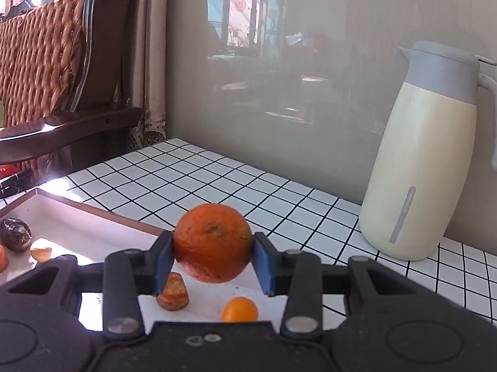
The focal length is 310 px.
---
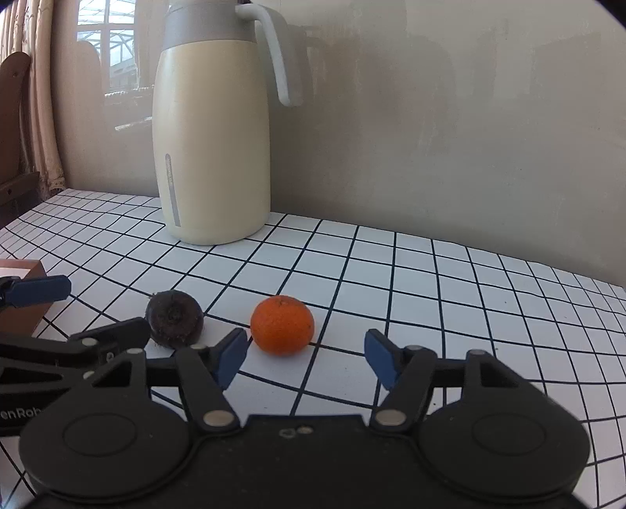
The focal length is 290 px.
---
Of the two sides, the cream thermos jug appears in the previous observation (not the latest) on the right.
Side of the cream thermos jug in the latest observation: left.
